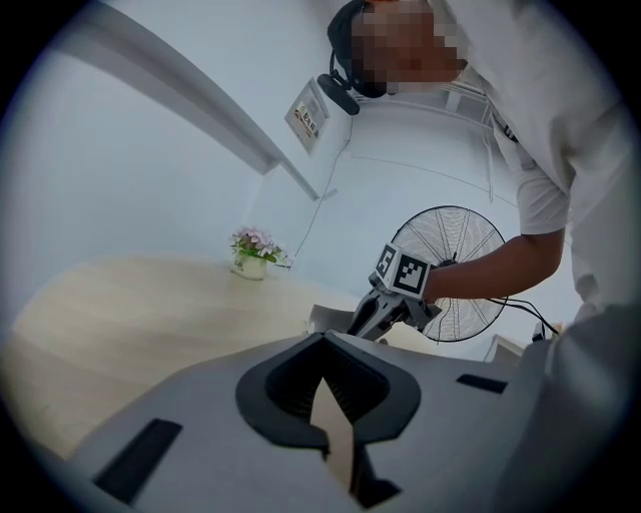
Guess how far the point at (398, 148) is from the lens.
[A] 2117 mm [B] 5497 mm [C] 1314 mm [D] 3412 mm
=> C
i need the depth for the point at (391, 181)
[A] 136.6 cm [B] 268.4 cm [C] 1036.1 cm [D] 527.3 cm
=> A
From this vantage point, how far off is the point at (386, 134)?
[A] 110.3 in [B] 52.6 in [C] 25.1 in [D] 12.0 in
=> B
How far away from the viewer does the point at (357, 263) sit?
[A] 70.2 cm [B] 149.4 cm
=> B
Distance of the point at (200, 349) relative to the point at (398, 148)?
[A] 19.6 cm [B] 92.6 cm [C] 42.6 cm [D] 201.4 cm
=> D
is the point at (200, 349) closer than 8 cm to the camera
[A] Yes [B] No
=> B
